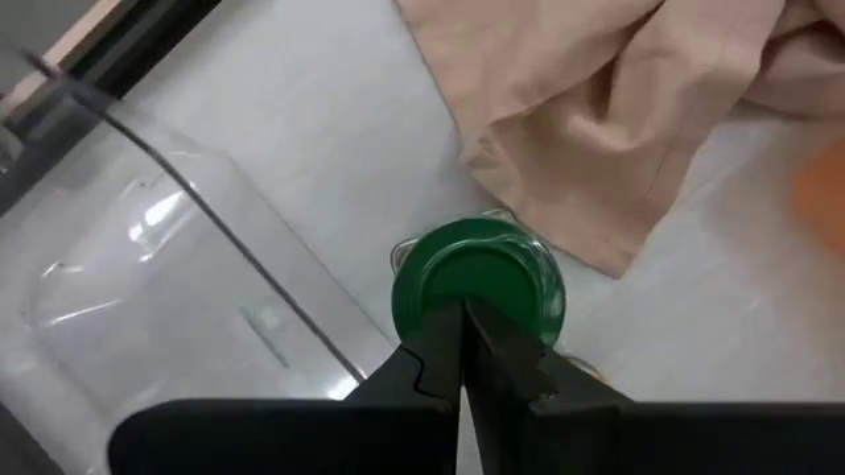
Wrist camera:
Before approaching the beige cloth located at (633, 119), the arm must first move 7.2 cm to the right and 4.3 cm up.
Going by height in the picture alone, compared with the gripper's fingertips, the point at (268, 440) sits lower.
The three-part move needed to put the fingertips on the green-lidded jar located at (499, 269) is 0.8 cm to the right, 1.2 cm up and 0.1 cm forward.
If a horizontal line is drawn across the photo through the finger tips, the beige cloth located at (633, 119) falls above it.
